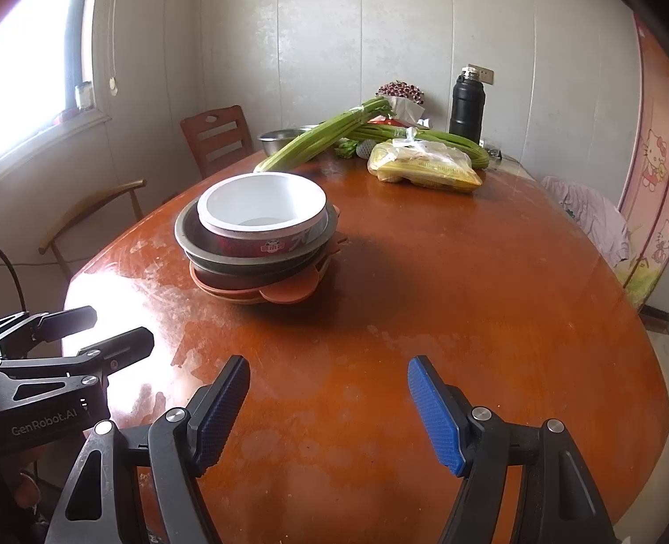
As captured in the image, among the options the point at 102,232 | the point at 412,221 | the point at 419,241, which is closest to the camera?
the point at 419,241

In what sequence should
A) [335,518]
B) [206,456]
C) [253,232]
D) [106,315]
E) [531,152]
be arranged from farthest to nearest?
[531,152] → [106,315] → [253,232] → [335,518] → [206,456]

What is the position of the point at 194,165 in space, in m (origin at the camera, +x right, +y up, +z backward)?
(-0.756, 0.590, -1.262)

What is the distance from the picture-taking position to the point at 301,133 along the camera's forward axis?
647 mm

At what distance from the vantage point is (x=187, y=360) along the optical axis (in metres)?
0.184

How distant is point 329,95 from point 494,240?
1.100 metres

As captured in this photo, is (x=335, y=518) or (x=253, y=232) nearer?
(x=335, y=518)

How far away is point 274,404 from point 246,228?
0.121 meters

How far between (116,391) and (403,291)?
271mm

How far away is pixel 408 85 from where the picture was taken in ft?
3.136

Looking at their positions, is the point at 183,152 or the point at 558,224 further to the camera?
the point at 183,152

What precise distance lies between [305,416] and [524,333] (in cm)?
20.3

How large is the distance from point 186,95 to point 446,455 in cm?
160.8

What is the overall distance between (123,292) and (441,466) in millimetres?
348

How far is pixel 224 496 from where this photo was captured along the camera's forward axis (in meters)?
0.107

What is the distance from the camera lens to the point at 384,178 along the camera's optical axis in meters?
0.476

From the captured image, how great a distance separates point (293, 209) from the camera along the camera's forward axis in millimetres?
255

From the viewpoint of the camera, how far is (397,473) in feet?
0.403

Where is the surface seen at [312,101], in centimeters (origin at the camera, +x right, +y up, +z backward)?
(-10.0, 80.8, -110.8)

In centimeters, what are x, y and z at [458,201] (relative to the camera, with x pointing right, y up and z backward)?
(21.5, 12.5, -43.0)

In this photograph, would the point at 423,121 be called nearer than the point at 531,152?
Yes

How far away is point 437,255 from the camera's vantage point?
0.973 feet

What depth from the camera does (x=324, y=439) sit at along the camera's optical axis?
5.59 inches
